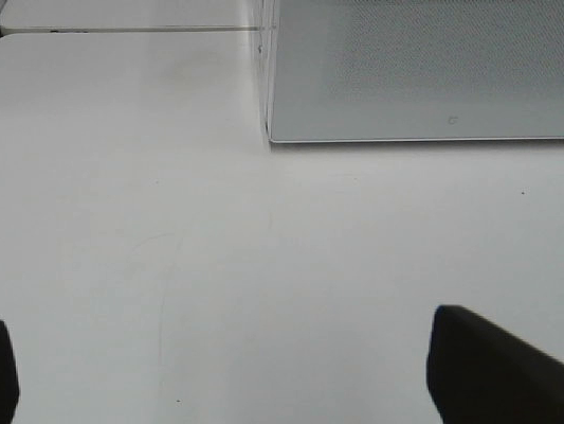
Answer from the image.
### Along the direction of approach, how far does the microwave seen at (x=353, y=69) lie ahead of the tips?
I'd say 385 millimetres.

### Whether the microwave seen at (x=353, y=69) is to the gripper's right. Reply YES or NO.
YES.

